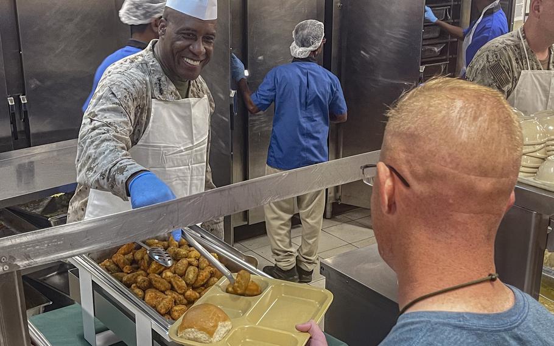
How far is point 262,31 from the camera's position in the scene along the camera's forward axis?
407 centimetres

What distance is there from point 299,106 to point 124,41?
4.01ft

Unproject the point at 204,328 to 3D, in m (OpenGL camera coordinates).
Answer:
(-0.17, -0.36, -1.33)

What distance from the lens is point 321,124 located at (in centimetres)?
392

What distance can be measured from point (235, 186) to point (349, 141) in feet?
11.6

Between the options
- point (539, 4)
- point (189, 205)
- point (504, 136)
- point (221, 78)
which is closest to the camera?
point (504, 136)

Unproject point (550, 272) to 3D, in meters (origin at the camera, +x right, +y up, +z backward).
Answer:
(0.93, -0.34, -1.95)

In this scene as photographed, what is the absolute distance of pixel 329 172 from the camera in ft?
4.77

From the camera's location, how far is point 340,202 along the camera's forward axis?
4914 mm

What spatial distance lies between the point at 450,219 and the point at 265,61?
11.1ft

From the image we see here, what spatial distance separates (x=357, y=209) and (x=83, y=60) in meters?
2.64

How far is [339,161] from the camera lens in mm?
1508

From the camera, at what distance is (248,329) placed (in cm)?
141

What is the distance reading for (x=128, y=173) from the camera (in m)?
1.57

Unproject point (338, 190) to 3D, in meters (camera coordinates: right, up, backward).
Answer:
(0.52, -0.15, -4.86)

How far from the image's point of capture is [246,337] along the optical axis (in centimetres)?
140

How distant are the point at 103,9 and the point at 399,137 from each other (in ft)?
10.5

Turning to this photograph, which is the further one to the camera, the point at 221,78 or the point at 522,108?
the point at 221,78

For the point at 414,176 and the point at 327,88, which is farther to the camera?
the point at 327,88

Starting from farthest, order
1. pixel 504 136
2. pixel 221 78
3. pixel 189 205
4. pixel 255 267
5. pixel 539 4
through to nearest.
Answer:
1. pixel 221 78
2. pixel 539 4
3. pixel 255 267
4. pixel 189 205
5. pixel 504 136

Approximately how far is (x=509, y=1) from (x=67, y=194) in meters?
3.64

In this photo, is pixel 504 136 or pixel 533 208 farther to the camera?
pixel 533 208

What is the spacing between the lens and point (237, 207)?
1269 mm
